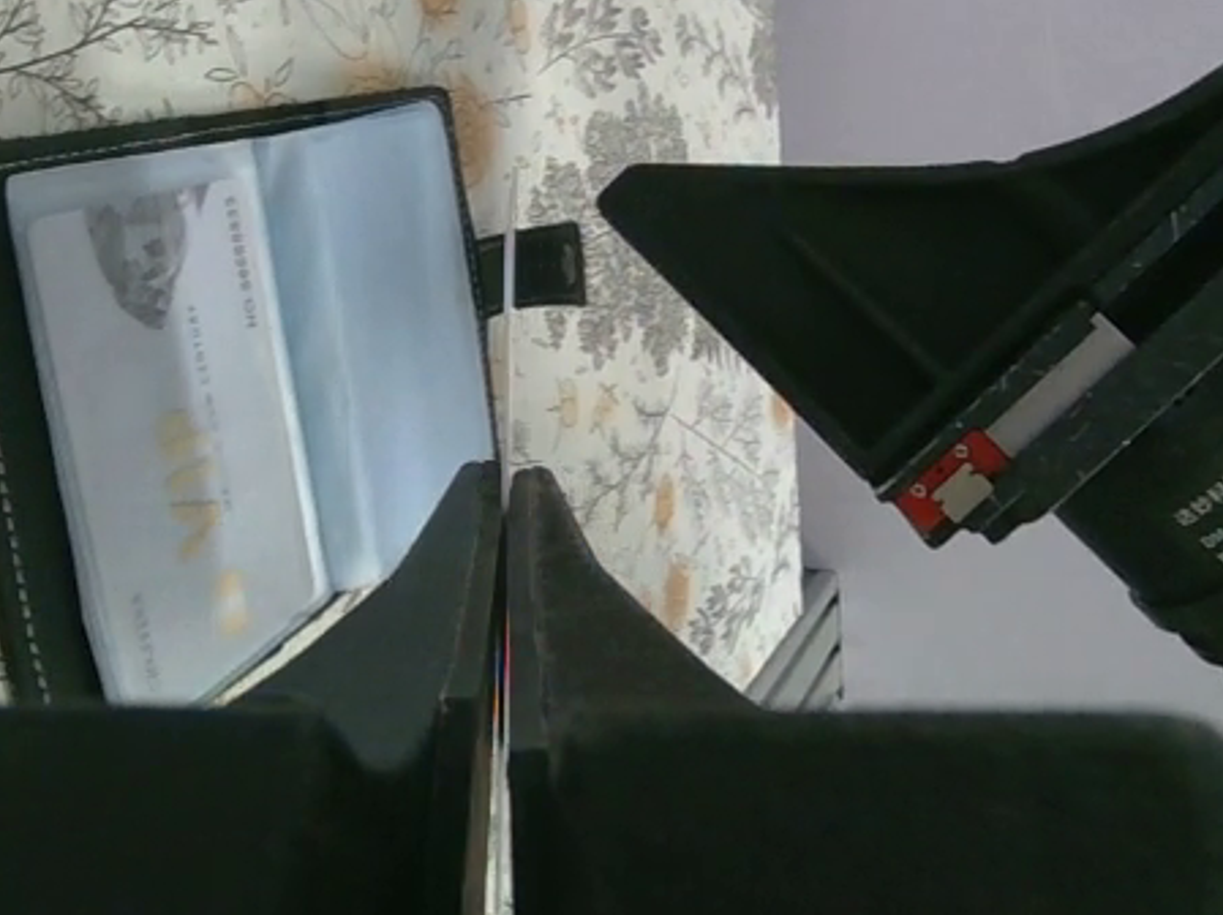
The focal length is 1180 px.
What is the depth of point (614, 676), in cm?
8.1
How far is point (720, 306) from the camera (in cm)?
23.9
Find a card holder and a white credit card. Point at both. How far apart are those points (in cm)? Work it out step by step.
Card holder: at (227, 276), depth ~ 21.3 cm
White credit card: at (148, 268), depth ~ 19.5 cm
Gap across the image ~ 0.9 cm
Depth gap = 21.3 - 19.5 = 1.8 cm
Distance = sqrt(gap across the image**2 + depth gap**2) = sqrt(0.9**2 + 1.8**2) = 2.0 cm
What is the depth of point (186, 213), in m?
0.20
